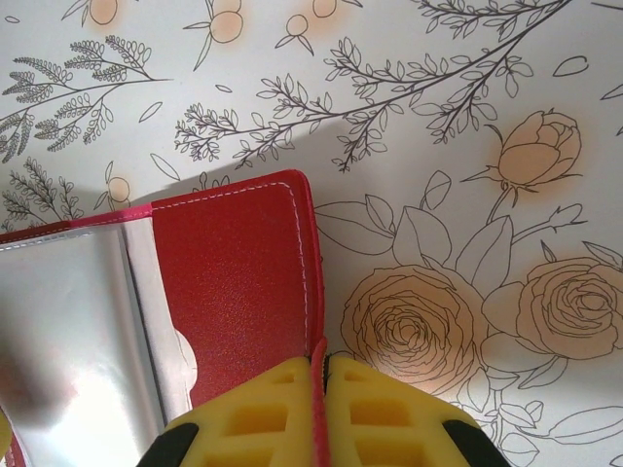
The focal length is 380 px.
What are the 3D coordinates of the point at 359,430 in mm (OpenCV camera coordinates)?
(7, 31, 60)

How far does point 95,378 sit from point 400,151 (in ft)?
0.42

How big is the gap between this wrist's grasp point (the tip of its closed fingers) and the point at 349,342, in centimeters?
2.2

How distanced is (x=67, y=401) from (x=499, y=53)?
6.98 inches

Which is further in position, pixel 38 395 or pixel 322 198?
pixel 38 395

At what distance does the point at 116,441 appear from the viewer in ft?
0.44

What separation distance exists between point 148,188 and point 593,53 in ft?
0.42

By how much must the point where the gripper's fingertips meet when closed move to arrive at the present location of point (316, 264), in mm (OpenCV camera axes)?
(-1, -27, 15)

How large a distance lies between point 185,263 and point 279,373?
5.4 cm

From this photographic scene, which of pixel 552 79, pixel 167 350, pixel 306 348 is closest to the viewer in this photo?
pixel 552 79

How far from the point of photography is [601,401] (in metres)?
0.09

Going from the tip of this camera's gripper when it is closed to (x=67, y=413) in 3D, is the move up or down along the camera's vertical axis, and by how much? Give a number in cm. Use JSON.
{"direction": "down", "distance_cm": 3.1}

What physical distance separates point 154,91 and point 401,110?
0.08 m

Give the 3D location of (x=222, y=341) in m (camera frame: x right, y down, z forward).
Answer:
(-0.029, 0.034, 0.118)

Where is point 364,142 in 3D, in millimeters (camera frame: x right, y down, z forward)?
(14, -25, 104)

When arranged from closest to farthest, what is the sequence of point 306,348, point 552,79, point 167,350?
point 552,79, point 306,348, point 167,350

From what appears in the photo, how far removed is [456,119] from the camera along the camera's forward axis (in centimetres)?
9.6

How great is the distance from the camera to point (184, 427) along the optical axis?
0.06 metres

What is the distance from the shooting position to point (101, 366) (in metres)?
0.13

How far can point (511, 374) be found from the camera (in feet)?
0.33

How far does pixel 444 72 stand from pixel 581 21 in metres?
0.03

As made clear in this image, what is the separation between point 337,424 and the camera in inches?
2.46

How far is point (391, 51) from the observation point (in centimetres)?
9.8

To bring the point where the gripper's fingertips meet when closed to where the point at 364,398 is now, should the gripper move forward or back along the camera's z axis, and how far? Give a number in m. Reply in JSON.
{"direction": "back", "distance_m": 0.022}

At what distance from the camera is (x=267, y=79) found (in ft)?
0.36

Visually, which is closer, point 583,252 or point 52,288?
point 583,252

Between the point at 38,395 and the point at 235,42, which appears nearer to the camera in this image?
the point at 235,42
